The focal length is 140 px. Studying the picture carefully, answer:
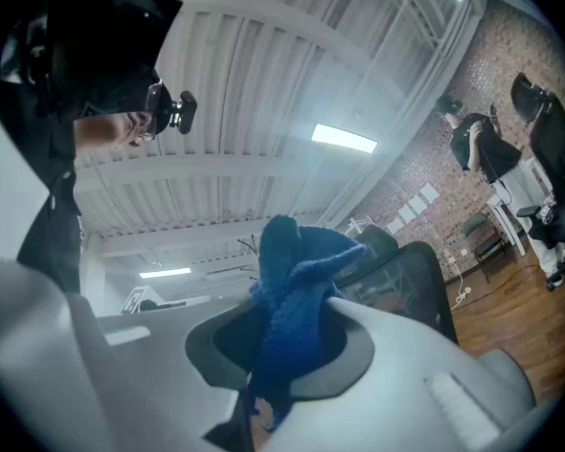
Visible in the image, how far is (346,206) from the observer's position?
10.741ft

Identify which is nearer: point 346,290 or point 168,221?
point 346,290

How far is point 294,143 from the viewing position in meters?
1.95

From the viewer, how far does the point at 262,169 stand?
1.87 metres

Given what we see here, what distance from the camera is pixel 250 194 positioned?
8.401 ft

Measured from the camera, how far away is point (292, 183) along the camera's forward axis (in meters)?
2.69

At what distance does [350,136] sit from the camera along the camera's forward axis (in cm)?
143.4

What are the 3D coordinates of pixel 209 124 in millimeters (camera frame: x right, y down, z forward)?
(-842, -1160, 1330)

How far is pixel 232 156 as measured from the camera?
1756 millimetres

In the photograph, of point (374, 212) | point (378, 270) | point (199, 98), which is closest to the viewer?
point (378, 270)

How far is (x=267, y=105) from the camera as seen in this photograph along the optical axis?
4.522 ft

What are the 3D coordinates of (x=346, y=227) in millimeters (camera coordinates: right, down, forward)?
(1570, 42, 3386)

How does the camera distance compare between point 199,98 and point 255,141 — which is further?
point 255,141

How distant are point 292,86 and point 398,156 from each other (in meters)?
2.16

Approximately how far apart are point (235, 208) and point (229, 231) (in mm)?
539

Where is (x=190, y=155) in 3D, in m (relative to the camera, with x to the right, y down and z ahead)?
(-1.170, -0.880, 1.525)

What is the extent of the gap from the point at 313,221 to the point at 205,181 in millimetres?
2753

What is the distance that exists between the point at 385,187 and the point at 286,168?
1.97 meters

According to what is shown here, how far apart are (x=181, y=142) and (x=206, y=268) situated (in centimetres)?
379.8

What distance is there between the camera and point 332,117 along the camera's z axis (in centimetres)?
172.3

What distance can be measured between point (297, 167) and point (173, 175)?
1689 mm

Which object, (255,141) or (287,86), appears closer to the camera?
(287,86)

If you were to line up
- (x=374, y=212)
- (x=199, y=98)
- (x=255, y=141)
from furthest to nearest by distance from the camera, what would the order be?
1. (x=374, y=212)
2. (x=255, y=141)
3. (x=199, y=98)
